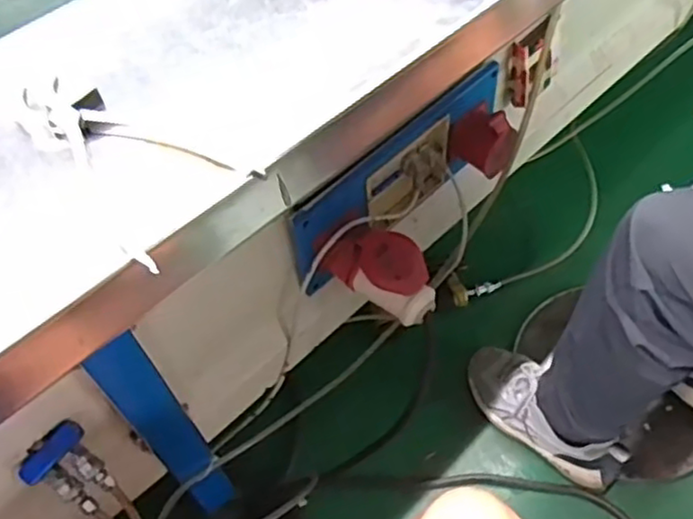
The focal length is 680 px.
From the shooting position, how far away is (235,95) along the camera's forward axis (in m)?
0.48

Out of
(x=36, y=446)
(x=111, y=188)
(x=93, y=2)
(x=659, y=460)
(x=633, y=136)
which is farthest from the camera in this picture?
(x=633, y=136)

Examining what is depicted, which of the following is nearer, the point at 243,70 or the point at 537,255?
the point at 243,70

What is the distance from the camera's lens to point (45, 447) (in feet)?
2.25

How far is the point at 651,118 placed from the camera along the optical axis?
1.20m

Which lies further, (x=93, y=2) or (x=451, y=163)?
(x=451, y=163)

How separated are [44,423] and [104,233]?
0.37 metres

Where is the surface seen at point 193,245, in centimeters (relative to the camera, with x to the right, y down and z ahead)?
(-10.6, -1.0, 47.9)

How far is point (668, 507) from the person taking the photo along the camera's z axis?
991 mm

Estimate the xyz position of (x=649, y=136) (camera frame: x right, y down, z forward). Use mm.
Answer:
(547, -223, 1209)

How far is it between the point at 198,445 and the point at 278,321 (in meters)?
0.18

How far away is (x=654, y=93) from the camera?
118.7cm

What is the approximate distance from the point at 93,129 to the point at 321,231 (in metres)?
0.37

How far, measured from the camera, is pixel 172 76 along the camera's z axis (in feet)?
1.61

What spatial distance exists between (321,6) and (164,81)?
137mm

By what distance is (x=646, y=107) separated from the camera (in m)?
1.20

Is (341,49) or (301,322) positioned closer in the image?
(341,49)

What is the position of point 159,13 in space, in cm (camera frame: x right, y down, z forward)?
(-14.5, -19.2, 53.6)

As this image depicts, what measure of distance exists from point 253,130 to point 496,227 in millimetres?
862

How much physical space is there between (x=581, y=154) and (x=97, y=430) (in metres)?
0.96

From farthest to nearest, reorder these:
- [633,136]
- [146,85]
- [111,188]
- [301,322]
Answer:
1. [633,136]
2. [301,322]
3. [146,85]
4. [111,188]

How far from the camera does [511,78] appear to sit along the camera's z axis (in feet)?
3.10

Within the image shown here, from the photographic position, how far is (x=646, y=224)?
632 mm
